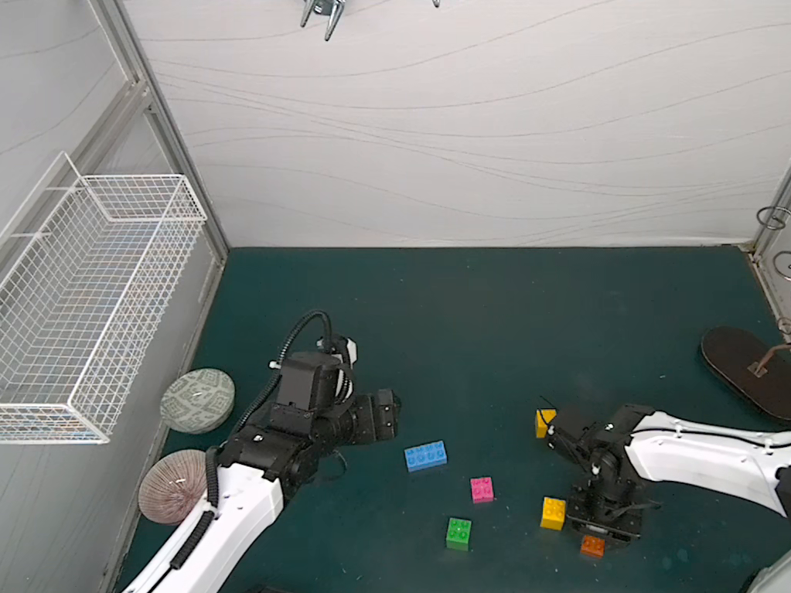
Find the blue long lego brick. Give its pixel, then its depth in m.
(420, 458), 0.916 m
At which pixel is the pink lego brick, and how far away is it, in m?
(482, 487), 0.881 m
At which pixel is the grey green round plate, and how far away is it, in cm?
(195, 401), 97.7 cm
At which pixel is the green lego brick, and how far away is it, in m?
(459, 530), 0.818 m
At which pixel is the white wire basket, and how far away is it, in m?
(40, 336), 0.693 m
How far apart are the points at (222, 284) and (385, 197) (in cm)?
38.8
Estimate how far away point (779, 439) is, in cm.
51.4
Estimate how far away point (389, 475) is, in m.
0.919
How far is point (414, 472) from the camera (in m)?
0.914
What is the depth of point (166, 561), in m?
0.463
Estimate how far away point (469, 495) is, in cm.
87.9
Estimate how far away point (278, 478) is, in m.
0.550
